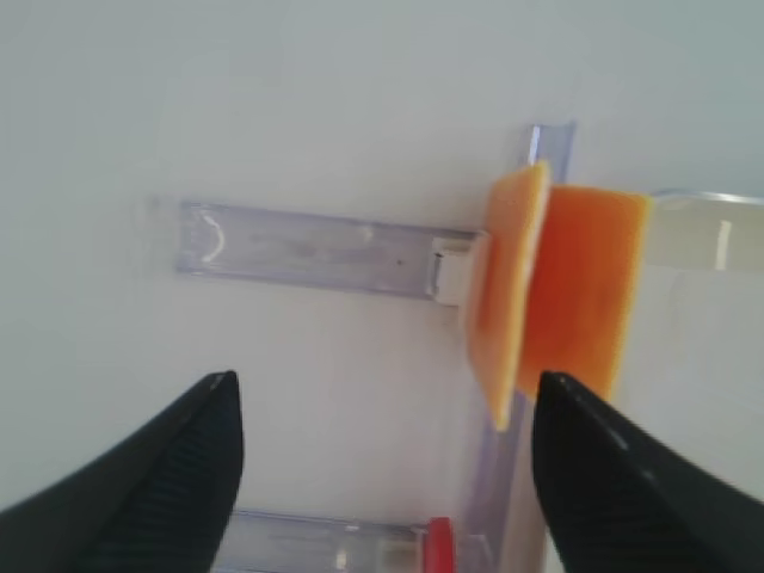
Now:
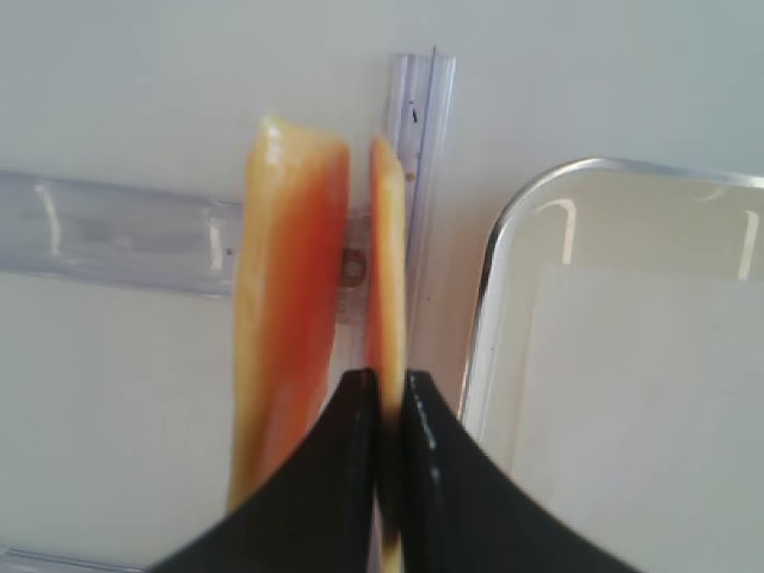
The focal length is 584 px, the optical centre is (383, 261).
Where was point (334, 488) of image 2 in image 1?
on the gripper
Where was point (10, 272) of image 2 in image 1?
[236, 279]
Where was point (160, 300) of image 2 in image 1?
[347, 298]
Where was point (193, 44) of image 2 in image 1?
[386, 118]
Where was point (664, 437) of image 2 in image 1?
[716, 396]
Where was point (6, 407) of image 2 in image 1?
hidden
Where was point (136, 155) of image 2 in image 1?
[339, 194]
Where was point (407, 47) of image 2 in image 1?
[534, 119]
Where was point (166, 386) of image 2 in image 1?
[347, 364]
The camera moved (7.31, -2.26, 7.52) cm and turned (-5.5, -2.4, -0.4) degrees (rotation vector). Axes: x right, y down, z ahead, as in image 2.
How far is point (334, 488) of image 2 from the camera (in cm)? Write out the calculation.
Match in image 1: it moves with the camera, so can't triangulate
Depth ≈ 7.5 cm
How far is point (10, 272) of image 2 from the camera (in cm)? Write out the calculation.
Match in image 1: (236, 279)
Lens distortion: small
Corrected for the turn = (236, 279) rotated by (5.5, 2.4, 0.4) degrees = (262, 222)
Disparity in x = 262 - 10 = 252 px
Pixels from centre = 262 - 383 = -121 px
Depth = (focal length · move right - pixels from centre · move ahead) / disparity = (584 · 7.31 - (-121) · 7.52) / 252 = (4269.04 - (-909.92)) / 252 = 5178.96 / 252 = 20.6 cm
